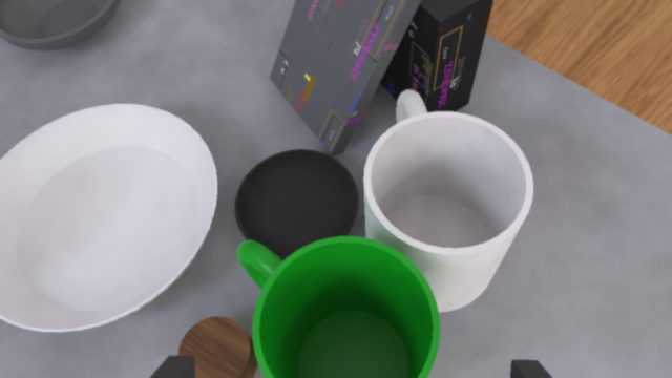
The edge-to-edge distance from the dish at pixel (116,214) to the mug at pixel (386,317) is 3 cm.
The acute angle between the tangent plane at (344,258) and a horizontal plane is 89 degrees.
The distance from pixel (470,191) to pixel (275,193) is 12 cm.
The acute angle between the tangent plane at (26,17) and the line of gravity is 60 degrees.
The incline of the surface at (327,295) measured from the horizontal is 85 degrees.
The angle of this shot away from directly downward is 30 degrees.
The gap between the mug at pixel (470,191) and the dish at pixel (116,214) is 8 cm.
